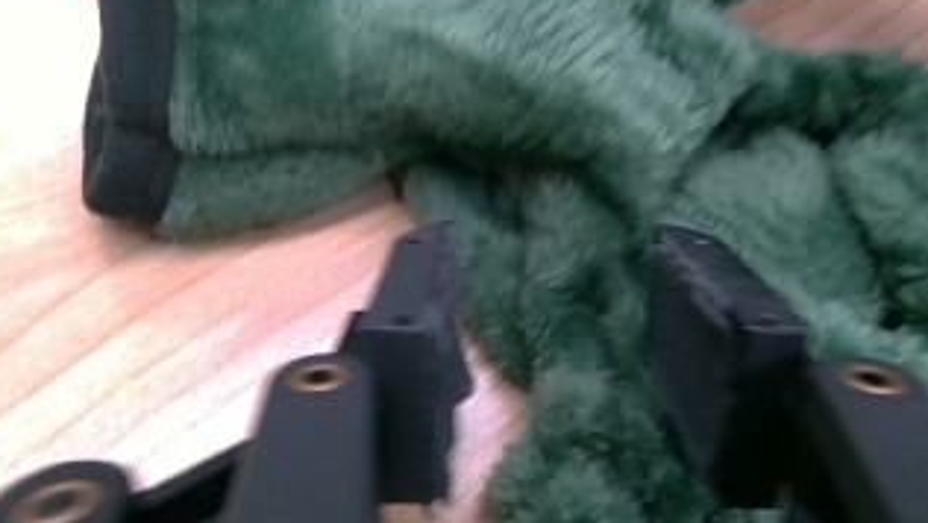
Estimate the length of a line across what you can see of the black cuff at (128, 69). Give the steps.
Real span ≈ 1.3 cm
Opposite edges: (95, 69), (171, 69)
Span in pixels = 171 - 95 = 76 px
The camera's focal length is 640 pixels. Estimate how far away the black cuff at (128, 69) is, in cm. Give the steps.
Distance = focal length * real span / span in pixels = 640 * 1.3 / 76 = 10.9 cm
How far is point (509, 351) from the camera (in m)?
0.102
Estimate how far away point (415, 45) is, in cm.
11.7
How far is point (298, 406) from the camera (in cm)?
6.4
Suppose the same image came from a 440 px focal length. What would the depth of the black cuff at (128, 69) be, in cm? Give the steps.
Distance = focal length * real span / span in pixels = 440 * 1.3 / 76 = 7.5 cm
